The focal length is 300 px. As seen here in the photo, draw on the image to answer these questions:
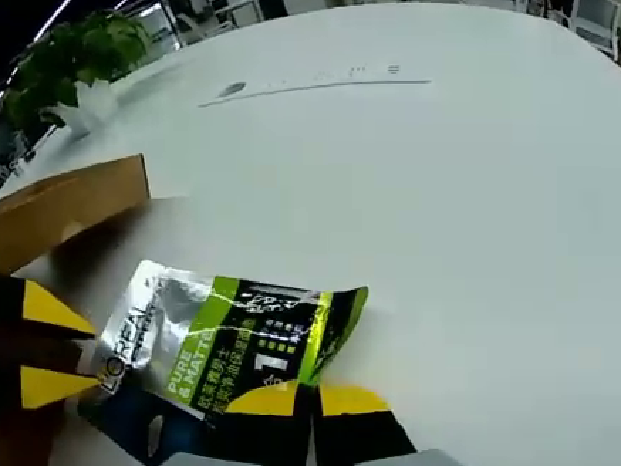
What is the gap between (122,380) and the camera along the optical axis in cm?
13.5

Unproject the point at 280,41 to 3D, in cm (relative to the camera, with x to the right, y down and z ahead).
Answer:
(-5.6, -37.2, 49.4)

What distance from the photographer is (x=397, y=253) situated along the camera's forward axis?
153mm

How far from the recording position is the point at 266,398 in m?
0.087

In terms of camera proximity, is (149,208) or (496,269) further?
(149,208)

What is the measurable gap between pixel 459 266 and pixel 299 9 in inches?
123.43

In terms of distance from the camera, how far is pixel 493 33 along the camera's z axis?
0.364m

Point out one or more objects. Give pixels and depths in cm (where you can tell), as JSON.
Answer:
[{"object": "box", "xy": [64, 212], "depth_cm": 14.9}, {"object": "table", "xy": [490, 171], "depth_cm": 17.3}, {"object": "potted plant", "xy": [80, 56]}, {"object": "sachet", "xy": [220, 341], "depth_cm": 13.9}]

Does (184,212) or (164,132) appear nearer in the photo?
(184,212)

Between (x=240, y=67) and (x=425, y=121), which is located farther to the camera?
(x=240, y=67)

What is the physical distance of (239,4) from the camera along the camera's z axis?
2.619m

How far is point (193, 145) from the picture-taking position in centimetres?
29.0

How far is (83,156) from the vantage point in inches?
17.06

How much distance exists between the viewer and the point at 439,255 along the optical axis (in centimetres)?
14.6

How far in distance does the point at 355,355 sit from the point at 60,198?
0.654ft

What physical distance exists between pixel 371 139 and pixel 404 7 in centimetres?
61.6

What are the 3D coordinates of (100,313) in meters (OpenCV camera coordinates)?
(-0.157, 0.058, 0.178)

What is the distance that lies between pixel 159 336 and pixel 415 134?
225mm
